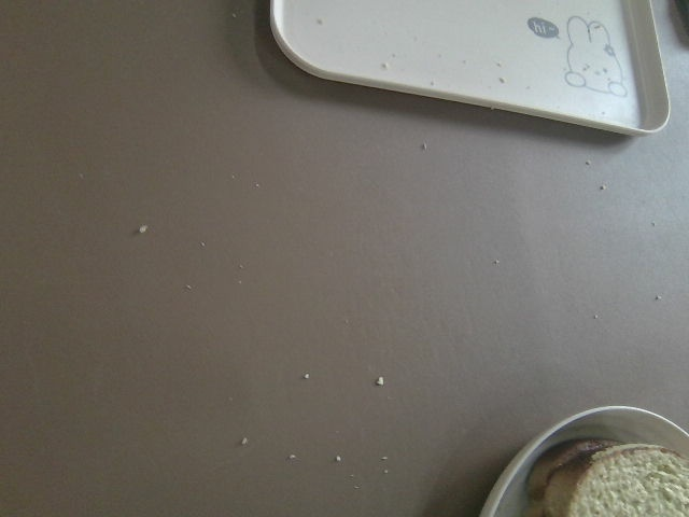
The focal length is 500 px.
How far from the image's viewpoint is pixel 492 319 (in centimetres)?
29.7

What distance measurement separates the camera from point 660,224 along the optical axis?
36.5cm

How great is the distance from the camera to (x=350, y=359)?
26.1 cm

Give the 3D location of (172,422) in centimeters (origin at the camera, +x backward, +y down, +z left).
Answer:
(-22.6, 7.3, 7.8)

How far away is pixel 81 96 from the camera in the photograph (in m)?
0.243

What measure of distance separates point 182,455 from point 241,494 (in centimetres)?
3.3

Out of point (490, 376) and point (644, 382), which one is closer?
point (490, 376)

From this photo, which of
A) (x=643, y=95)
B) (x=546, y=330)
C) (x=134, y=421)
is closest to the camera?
(x=134, y=421)

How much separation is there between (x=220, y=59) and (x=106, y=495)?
0.220m

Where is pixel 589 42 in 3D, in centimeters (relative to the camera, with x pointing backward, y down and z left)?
(-37.9, -16.6, -18.5)

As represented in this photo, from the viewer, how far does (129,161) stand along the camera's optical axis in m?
0.244

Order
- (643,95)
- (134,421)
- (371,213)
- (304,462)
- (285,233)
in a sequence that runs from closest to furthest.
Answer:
(134,421) < (304,462) < (285,233) < (371,213) < (643,95)

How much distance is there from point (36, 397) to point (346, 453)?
14.2cm

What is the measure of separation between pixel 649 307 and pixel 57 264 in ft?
1.181

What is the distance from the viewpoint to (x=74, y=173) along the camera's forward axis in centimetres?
23.4

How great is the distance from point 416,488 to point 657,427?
15.0 centimetres

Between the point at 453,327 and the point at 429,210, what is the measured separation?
0.231ft

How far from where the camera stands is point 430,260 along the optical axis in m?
0.291

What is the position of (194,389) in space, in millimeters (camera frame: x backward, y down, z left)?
(-232, 59, 70)

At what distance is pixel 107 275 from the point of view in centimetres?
22.9

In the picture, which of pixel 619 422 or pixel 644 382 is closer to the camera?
pixel 619 422

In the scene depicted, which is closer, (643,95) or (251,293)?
(251,293)

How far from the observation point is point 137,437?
0.220 m
